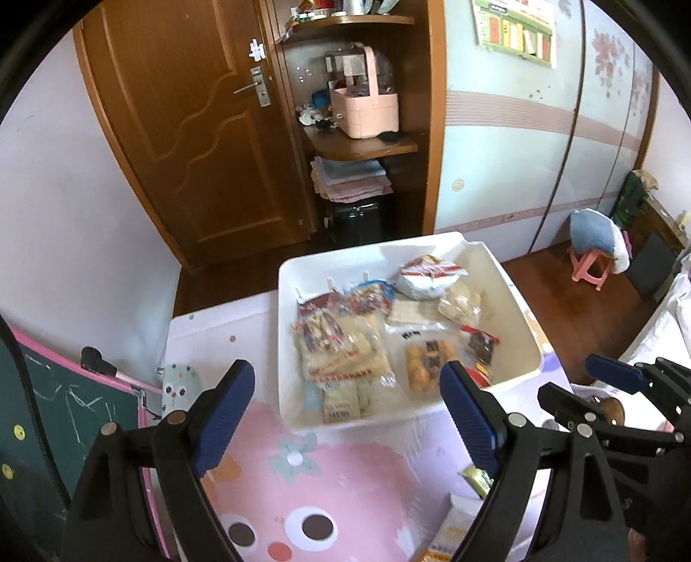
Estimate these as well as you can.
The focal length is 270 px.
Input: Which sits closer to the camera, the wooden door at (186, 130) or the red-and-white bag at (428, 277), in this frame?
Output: red-and-white bag
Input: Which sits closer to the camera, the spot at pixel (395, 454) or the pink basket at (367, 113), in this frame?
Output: spot at pixel (395, 454)
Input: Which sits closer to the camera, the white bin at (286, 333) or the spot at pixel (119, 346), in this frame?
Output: white bin at (286, 333)
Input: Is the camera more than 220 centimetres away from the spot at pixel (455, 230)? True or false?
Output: False.
